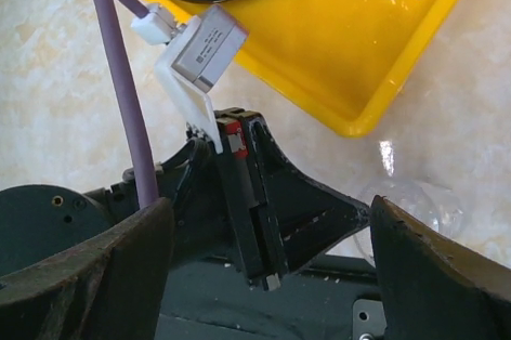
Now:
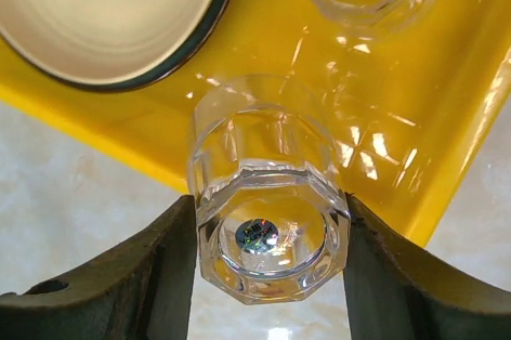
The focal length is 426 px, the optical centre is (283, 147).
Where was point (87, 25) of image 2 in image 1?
out of view
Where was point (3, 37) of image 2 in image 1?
out of view
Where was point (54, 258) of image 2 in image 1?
[108, 140]
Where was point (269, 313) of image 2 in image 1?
hidden
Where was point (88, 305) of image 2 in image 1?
on the gripper
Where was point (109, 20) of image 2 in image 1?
out of view
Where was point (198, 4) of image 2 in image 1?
out of view
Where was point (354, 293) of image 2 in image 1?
on the gripper
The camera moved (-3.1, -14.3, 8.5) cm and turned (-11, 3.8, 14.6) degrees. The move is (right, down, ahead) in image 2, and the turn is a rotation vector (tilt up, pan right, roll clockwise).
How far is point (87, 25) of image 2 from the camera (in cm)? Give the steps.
Match in image 1: out of view, so can't triangulate
Estimated depth: about 27.6 cm
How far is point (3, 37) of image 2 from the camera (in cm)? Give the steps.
Match in image 1: out of view, so can't triangulate
Estimated depth: about 27.4 cm
